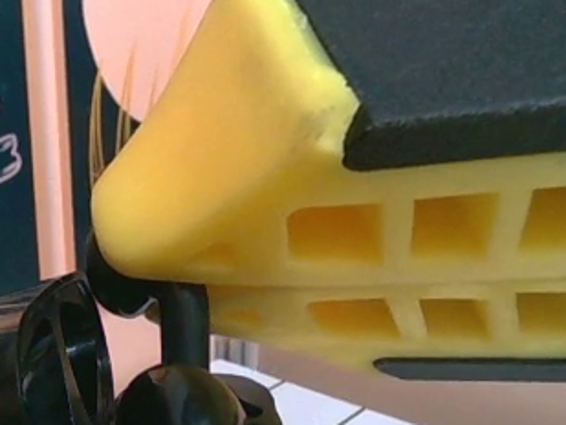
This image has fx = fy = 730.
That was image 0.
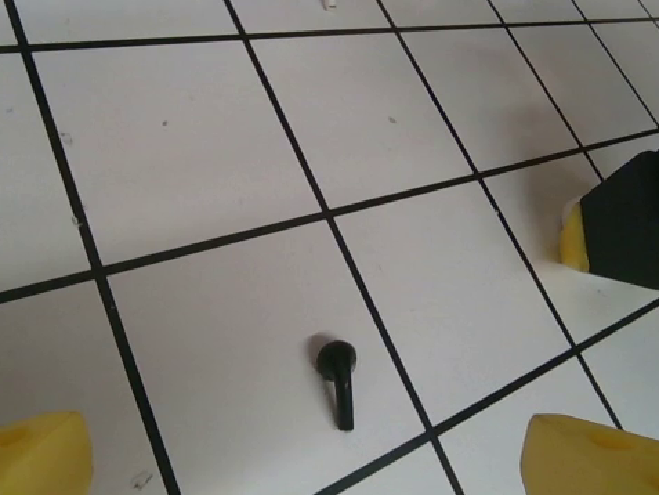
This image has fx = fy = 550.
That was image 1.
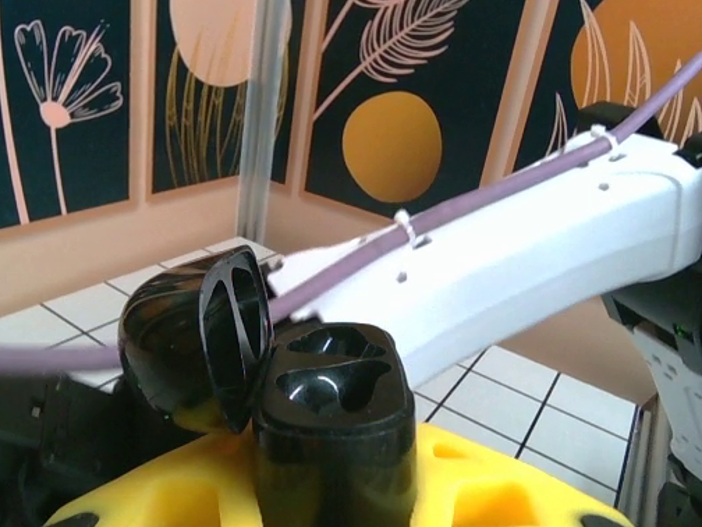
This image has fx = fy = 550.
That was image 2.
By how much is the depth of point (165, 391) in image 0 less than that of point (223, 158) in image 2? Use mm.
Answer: 894 mm
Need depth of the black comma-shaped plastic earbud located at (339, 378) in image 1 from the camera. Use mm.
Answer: ~203 mm
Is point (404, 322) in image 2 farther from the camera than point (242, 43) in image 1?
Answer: no
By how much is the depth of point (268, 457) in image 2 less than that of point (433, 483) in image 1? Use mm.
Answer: 144 mm
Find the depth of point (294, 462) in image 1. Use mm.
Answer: ~191 mm
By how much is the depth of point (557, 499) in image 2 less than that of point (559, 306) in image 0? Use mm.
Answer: 23 mm
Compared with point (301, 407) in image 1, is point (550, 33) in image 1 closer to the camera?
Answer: no
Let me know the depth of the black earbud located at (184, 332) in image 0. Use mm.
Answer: ~86 mm
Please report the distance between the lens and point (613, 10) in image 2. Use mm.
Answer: ~696 mm
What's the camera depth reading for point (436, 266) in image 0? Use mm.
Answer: ~82 mm
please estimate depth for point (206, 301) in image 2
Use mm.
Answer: ~80 mm
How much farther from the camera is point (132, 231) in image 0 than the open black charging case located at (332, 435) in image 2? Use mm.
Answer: 22 mm
